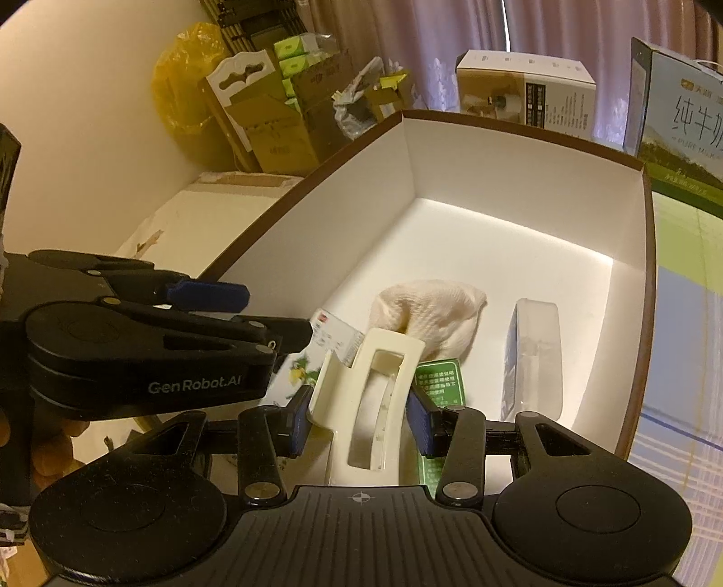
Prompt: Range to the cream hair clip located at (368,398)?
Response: About 13.8cm.

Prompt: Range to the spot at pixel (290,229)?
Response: About 24.9cm.

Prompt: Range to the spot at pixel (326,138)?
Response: About 99.2cm.

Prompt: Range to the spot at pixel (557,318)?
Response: About 19.4cm.

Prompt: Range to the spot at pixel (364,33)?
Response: About 116.2cm.

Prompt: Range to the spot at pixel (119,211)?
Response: About 111.6cm.

